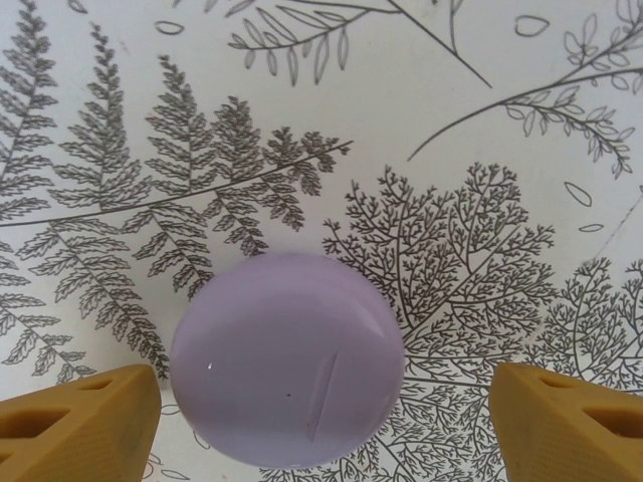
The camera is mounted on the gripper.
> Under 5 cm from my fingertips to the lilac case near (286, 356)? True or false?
true
